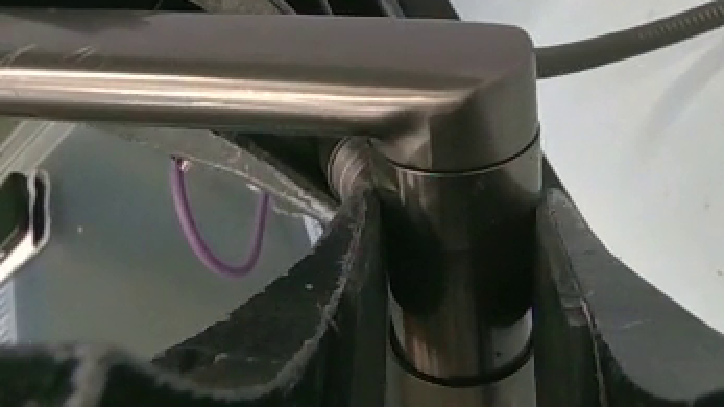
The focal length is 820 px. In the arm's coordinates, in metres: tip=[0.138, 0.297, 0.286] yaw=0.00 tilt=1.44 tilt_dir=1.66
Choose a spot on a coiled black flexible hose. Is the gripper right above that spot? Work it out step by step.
Coiled black flexible hose: at (610, 49)
Where the gripper would land: (465, 203)
Offset right in the image ≈ -0.073 m, after correcting for the viewing angle (in raw pixels, the point is right of the landing spot)
Offset up in the image ≈ 0.196 m
Image right, in the arm's axes = (cos(yaw), sin(yaw)) = (cos(0.00), sin(0.00)) = (1.000, 0.000)
Image up, in the arm's axes = (-sin(yaw), cos(yaw)) = (0.000, 1.000)
Move = offset right × image right + offset up × image up = -0.073 × (1.000, 0.000) + 0.196 × (0.000, 1.000) = (-0.073, 0.196) m
Goal = tip + move = (0.138, 0.297) + (-0.073, 0.196) = (0.065, 0.493) m
Length of the move = √((-0.073)² + 0.196²) = 0.209 m
Lined up (within 0.02 m)? 0.209 ≥ 0.02, so no
